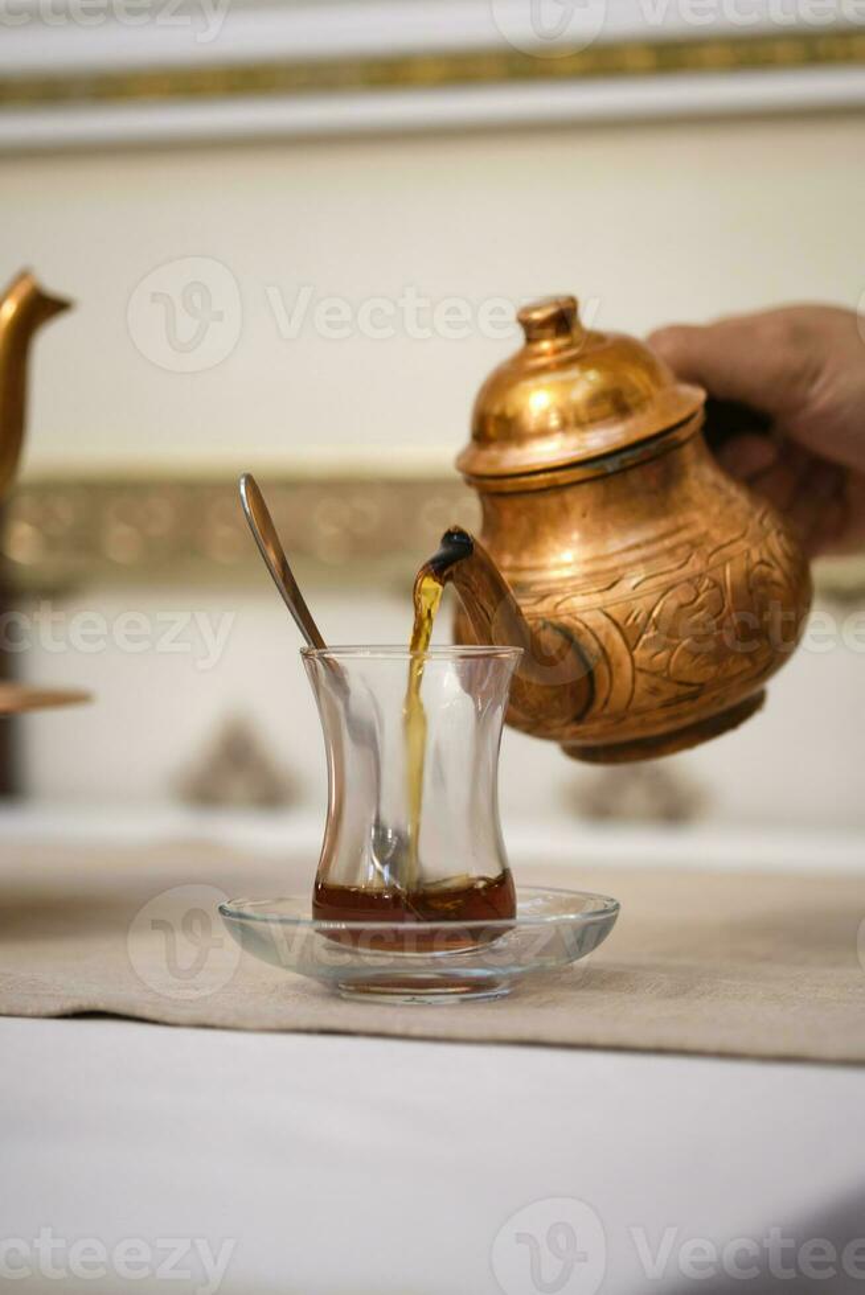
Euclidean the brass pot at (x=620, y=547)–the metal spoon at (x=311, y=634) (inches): 4
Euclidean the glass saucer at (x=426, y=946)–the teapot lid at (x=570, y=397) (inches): 7
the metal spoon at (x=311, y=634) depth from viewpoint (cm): 70
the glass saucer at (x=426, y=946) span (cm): 10
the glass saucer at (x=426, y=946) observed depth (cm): 64
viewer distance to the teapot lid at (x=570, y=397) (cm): 73
